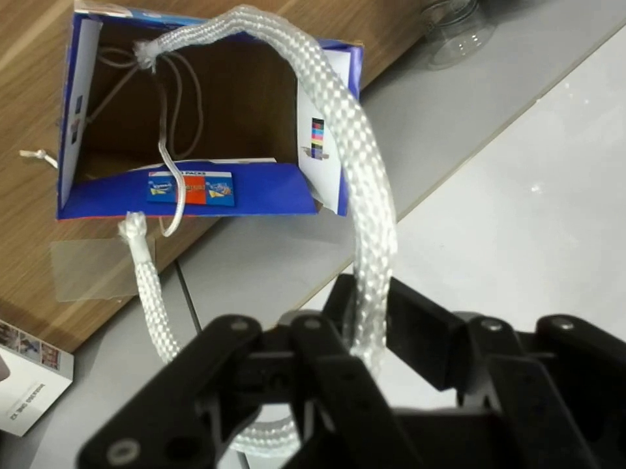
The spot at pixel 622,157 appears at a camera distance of 42 centimetres.
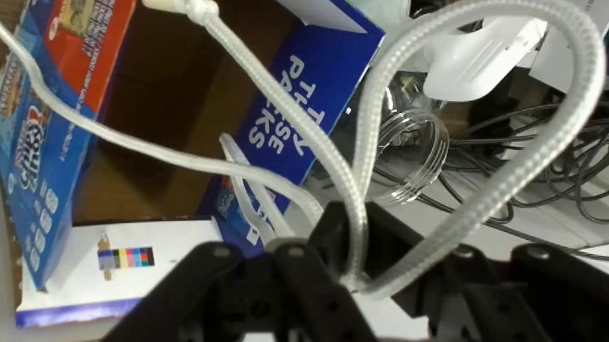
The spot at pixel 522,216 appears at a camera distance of 82 centimetres.
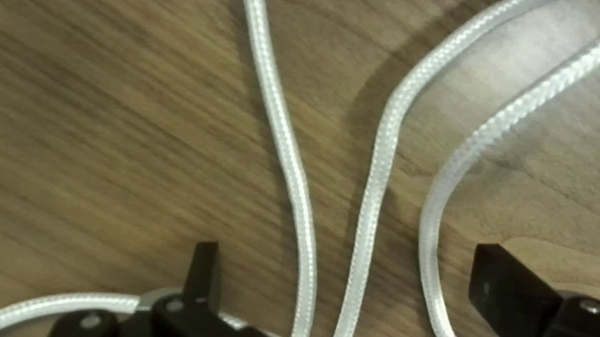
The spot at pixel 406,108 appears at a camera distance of 16 centimetres.
